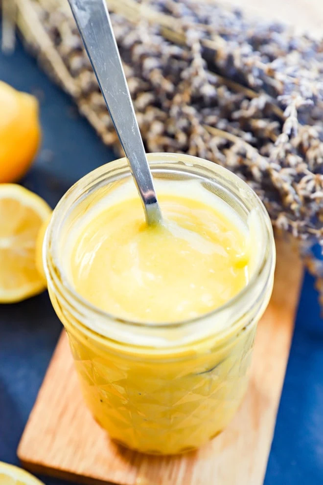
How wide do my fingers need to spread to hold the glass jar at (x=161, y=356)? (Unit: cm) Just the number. 6.0
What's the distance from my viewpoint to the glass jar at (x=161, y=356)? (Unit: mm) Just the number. 256
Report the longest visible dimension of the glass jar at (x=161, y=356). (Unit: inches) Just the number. 3.7
